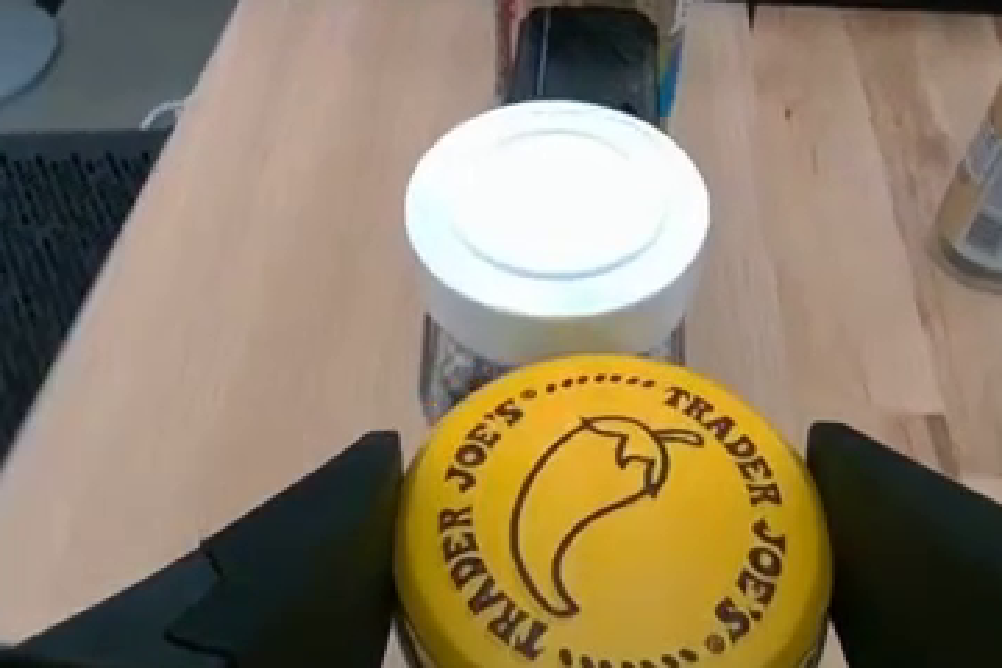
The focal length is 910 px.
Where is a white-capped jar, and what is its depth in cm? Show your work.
Position in the image: (555, 207)
Endpoints: (420, 266), (703, 240)
Size in pixels = √((703 - 420)² + (266 - 240)²) = 284 px
Physical size ≈ 4.0 cm
Distance from the camera = focal length × physical size / size in pixels = 910 × 4.0 / 284 = 12.8 cm
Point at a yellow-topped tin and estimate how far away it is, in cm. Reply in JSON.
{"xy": [616, 541], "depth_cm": 9.8}
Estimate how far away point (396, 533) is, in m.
0.095
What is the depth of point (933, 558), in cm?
7.6
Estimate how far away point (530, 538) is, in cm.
9.8
